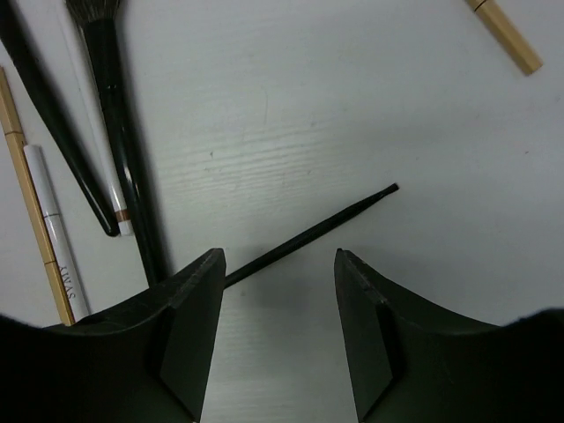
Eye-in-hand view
Query: Which side of the frame should the arm head for if it wants to touch the gold pencil located at [22, 171]: left or right?
Result: left
Query: Suppose the picture were reflected as in a mirror. Where would the thin black pencil located at [36, 84] sit relative to the gripper, left or right?
Result: right
